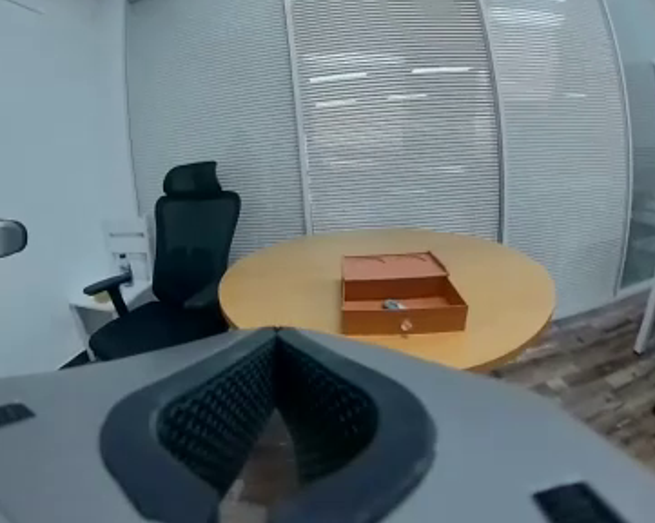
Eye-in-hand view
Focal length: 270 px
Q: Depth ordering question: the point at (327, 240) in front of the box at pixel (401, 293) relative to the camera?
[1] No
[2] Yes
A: 1
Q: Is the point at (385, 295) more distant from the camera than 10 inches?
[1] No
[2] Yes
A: 2
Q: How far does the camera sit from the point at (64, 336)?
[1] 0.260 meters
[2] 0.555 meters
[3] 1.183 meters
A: 3
